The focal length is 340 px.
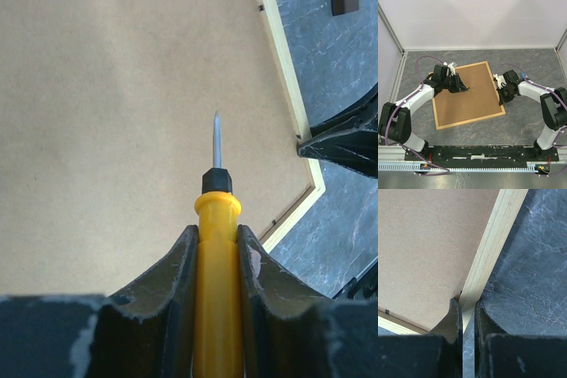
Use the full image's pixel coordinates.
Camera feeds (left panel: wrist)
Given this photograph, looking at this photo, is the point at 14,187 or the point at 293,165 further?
the point at 293,165

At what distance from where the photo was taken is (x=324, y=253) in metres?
0.43

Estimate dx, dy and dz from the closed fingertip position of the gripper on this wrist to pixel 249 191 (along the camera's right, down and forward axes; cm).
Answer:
(4.4, -1.7, 16.9)

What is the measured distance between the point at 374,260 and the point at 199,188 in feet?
1.28

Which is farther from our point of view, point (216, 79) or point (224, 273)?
point (216, 79)

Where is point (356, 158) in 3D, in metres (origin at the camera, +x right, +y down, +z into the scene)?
(0.160, -0.029, 0.310)

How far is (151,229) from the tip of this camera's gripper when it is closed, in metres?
0.12

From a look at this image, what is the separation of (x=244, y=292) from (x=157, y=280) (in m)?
0.02

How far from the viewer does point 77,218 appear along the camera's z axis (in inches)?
8.99

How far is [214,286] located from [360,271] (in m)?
0.49

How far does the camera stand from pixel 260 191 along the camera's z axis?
327 millimetres

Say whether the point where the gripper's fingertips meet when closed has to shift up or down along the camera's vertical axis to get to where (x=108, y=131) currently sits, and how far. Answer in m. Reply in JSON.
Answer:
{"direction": "up", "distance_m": 0.057}

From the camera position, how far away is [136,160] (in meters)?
0.24

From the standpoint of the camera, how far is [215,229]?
123 millimetres

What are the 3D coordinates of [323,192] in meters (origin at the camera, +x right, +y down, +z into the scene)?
(0.154, 0.004, 0.378)

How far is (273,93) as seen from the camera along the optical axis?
1.030 ft

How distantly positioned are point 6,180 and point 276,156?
232 millimetres

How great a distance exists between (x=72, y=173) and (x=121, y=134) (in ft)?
0.13

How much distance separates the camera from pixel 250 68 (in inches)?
11.46

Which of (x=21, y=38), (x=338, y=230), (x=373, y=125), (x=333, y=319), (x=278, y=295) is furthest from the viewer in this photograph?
(x=338, y=230)

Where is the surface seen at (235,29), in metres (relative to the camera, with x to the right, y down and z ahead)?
(0.038, -0.130, 0.274)

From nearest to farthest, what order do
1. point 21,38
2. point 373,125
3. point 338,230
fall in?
point 21,38 → point 373,125 → point 338,230

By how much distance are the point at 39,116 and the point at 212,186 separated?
4.88 inches

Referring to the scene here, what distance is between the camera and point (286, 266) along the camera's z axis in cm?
38.1

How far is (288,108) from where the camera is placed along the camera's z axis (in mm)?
330

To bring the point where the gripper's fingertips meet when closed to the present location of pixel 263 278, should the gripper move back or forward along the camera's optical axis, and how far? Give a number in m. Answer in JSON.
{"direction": "back", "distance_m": 0.062}

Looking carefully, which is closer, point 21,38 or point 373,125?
point 21,38
